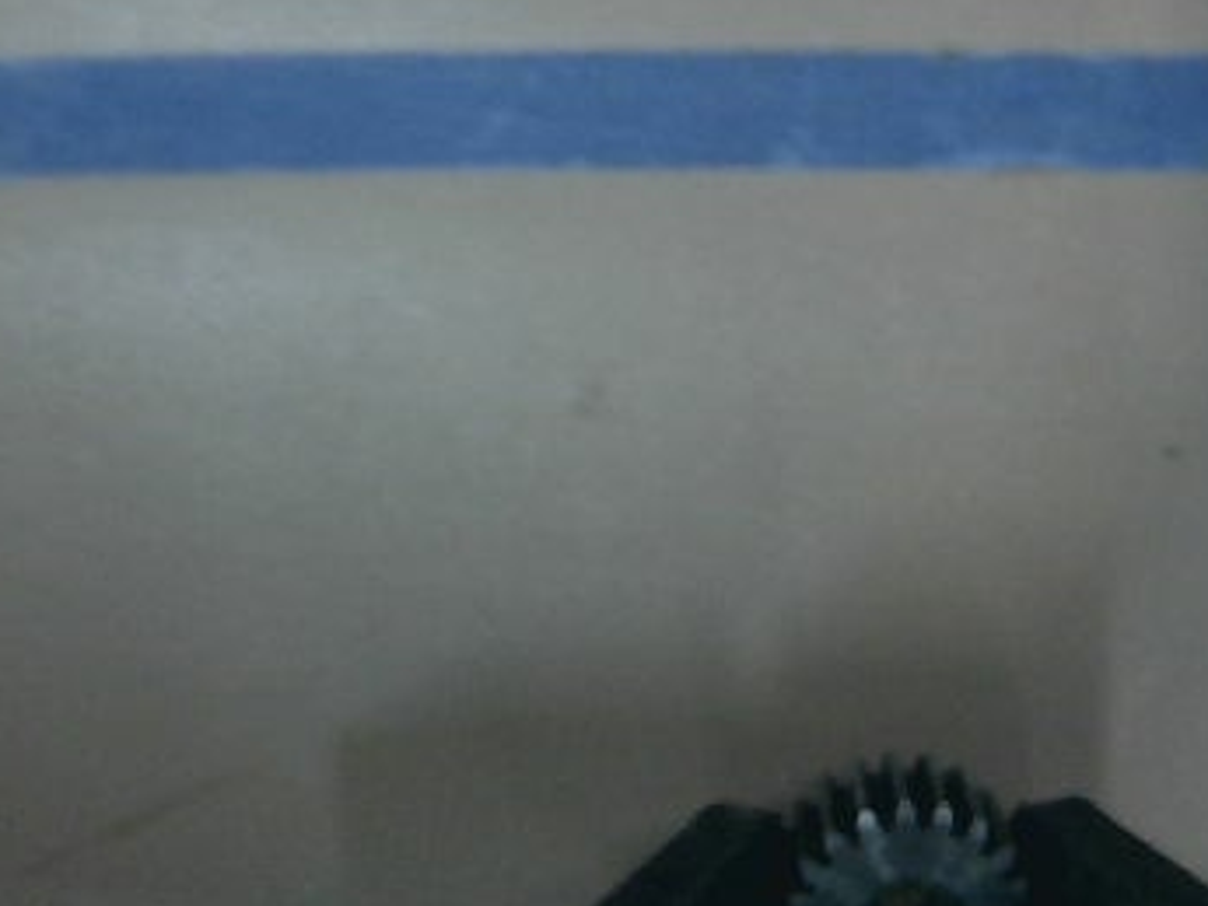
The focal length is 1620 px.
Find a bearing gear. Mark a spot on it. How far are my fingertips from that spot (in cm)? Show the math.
Where the fingertips would meet: at (888, 861), depth ≈ 16.0 cm
Bearing gear: at (912, 893), depth ≈ 13.2 cm
Ahead = object depth - fingertip depth = 13.2 - 16.0 = -2.8 cm
Right of the fingertips ≈ 0.0 cm
Down from the fingertips ≈ -0.7 cm
Total distance = √(ahead² + right² + down²) = √((-2.8)² + 0.0² + (-0.7)²) = 2.9 cm
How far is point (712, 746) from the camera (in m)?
0.147
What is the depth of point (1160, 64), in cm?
14.0
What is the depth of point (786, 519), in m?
0.145
